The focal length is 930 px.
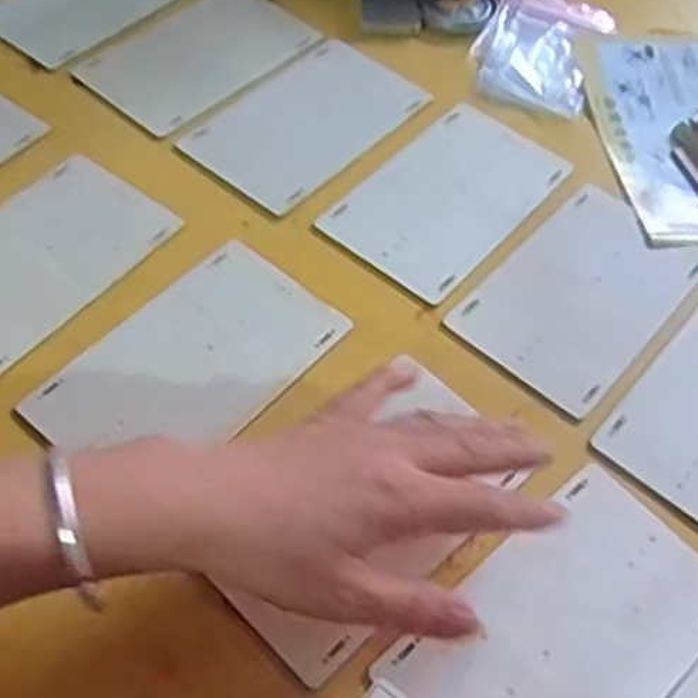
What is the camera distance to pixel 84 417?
19.60 inches

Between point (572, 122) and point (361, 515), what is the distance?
407mm

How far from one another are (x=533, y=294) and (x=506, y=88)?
0.648ft

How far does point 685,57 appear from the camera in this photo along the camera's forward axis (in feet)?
2.39

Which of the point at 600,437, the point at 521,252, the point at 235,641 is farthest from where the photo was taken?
the point at 521,252

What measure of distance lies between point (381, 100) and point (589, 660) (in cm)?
40.7

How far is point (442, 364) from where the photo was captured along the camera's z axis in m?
0.54

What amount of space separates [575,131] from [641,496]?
0.29m

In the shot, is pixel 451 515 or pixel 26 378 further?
pixel 26 378

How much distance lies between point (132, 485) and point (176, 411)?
0.436ft

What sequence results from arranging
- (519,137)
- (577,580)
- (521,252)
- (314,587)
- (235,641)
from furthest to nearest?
(519,137), (521,252), (577,580), (235,641), (314,587)

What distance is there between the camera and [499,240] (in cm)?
60.0

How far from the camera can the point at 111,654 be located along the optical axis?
430 mm

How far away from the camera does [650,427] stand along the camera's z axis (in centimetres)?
52.6

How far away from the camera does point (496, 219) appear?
60.8 centimetres

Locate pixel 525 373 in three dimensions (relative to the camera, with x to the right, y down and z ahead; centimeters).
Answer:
(10.3, 1.4, 54.4)

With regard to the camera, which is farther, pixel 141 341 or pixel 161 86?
pixel 161 86

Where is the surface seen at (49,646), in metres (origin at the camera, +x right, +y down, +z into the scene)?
(-0.140, 0.139, 0.438)

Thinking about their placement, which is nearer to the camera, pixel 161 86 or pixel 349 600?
pixel 349 600

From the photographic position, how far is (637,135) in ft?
2.22

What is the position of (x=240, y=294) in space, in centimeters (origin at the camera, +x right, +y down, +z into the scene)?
(-6.5, -3.3, 55.6)

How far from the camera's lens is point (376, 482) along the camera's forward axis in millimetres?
396

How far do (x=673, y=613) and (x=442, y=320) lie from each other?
20.5cm
